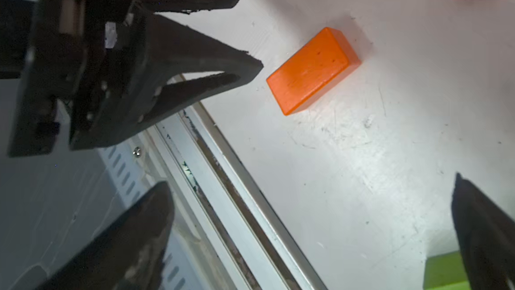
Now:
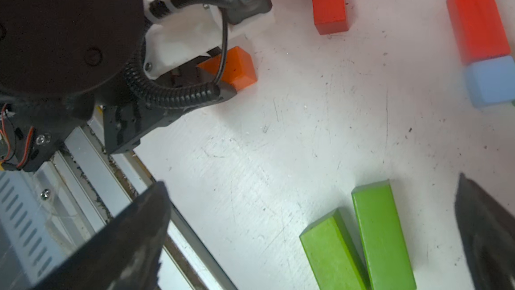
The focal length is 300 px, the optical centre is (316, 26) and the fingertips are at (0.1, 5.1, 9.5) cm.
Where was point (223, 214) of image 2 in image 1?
[316, 215]
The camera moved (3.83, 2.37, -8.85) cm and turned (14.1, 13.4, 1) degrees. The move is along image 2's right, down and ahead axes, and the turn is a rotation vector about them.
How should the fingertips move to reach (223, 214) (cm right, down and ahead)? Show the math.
Same point in image 1: (316, 215)
Lens distortion: small
With the camera's turn undone = (316, 215) rotated by (-14.1, -13.4, -1) degrees = (241, 350)
Disparity in y = 350 − 214 = 136 px
Pixels from centre = 350 − 26 = 324 px
Depth = (focal length × move down − pixels from centre × move ahead) ÷ disparity = (300 × 2.37 − 324 × (-8.85)) ÷ 136 = (711 − (-2867.4)) ÷ 136 = 3578.4 ÷ 136 = 26.3 cm
Right of the camera ≈ -8.2 cm
Down from the camera ≈ 15.4 cm
Offset = (right, down, depth) − fingertips = (-8.2, 15.4, 26.3) − (0.1, 5.1, 9.5) = (-8.3, 10.3, 16.8) cm
Between the fingers? no
